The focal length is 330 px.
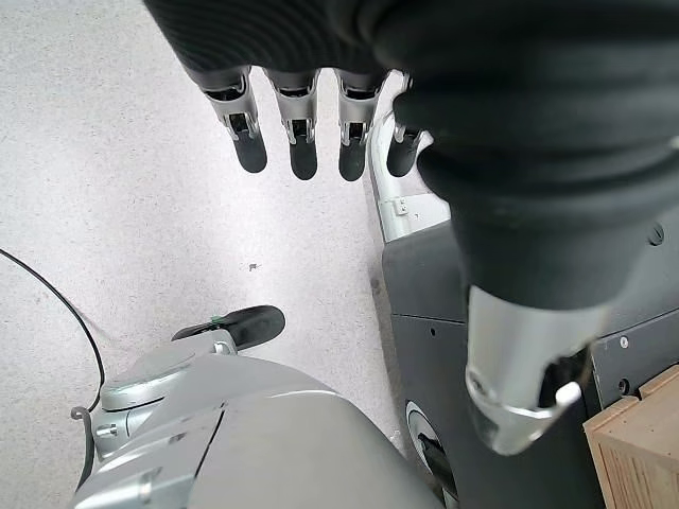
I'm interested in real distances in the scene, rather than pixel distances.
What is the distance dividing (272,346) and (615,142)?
633 millimetres

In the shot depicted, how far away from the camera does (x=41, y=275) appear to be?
0.543 m

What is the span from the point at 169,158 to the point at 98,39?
0.239 m

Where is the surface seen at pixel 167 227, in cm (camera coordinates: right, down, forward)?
(-32.1, -8.3, 59.9)

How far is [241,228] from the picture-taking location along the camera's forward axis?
2.080ft

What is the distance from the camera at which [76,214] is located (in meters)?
0.562

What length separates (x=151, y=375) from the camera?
0.261 m

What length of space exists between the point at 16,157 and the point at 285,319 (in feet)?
1.701

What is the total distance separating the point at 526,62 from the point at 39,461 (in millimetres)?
772

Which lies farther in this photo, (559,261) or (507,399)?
(507,399)

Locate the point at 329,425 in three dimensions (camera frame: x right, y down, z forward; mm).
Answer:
(-5, 45, 99)

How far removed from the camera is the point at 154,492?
0.080 meters

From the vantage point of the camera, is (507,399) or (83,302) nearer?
(507,399)

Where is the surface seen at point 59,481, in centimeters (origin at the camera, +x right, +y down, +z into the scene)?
(-46.0, 33.6, 53.1)

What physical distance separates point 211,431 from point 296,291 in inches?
21.92

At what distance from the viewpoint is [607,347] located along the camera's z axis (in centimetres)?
29.6

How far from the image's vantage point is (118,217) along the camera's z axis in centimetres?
57.9

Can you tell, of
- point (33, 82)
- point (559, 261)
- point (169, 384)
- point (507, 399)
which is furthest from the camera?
point (33, 82)

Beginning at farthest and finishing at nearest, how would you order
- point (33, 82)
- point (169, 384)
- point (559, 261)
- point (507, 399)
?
point (33, 82) → point (169, 384) → point (507, 399) → point (559, 261)

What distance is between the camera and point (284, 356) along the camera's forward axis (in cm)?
63.9

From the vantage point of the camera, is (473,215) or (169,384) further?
(169,384)

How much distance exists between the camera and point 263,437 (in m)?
0.093

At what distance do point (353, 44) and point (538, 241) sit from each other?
5.2 cm
